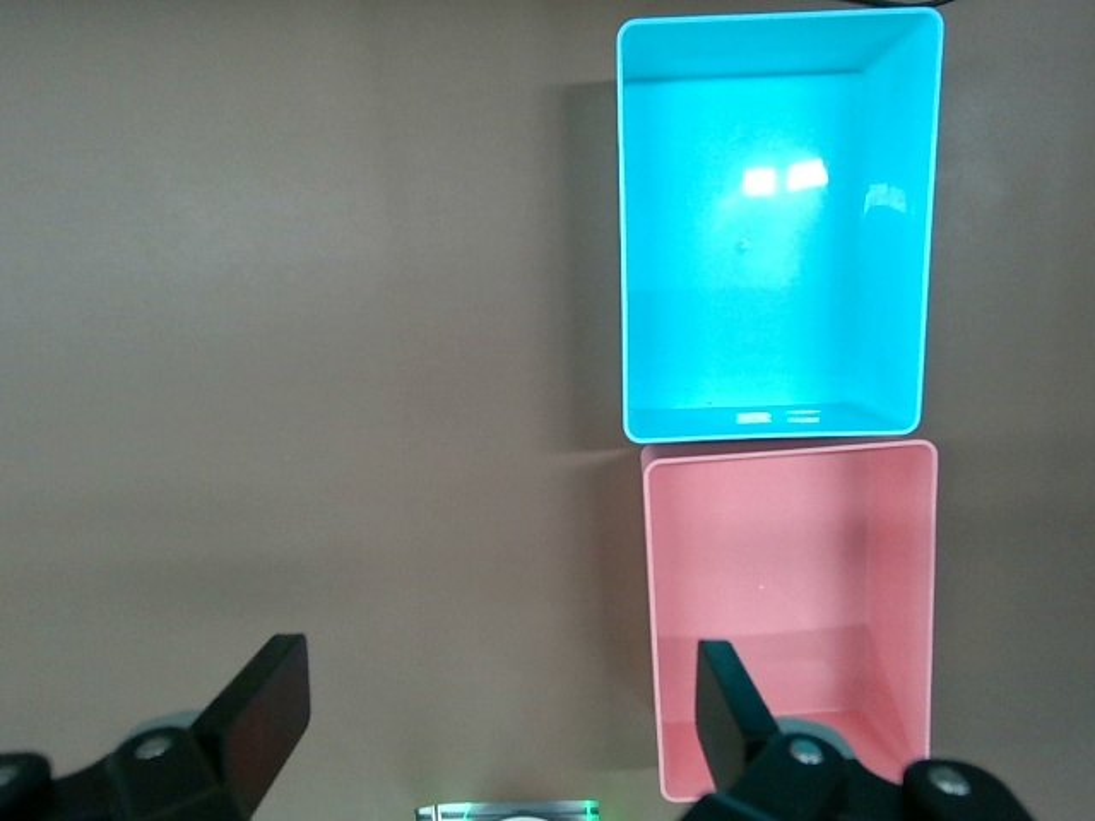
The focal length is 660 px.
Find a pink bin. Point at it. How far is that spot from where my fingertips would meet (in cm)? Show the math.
Where the fingertips would meet: at (508, 654), depth ~ 16.4 cm
Pink bin: at (793, 555), depth ~ 64.8 cm
Forward = object depth - fingertip depth = 64.8 - 16.4 = 48.4 cm
Right of the fingertips ~ 24.8 cm
Down from the fingertips ~ 8.0 cm
Straight-line distance = sqrt(forward**2 + right**2 + down**2) = sqrt(48.4**2 + 24.8**2 + 8.0**2) = 55.0 cm
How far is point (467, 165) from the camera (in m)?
0.597
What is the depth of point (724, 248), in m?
0.606
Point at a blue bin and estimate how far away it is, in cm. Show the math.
Position in the image: (777, 132)
Edge pixels: (622, 228), (930, 223)
Size in pixels = sqrt((930 - 622)**2 + (228 - 223)**2) = 308 px
Real size ~ 24.9 cm
Distance from the camera = focal length * real size / size in pixels = 660 * 24.9 / 308 = 53.4 cm
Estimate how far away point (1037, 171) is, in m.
0.590
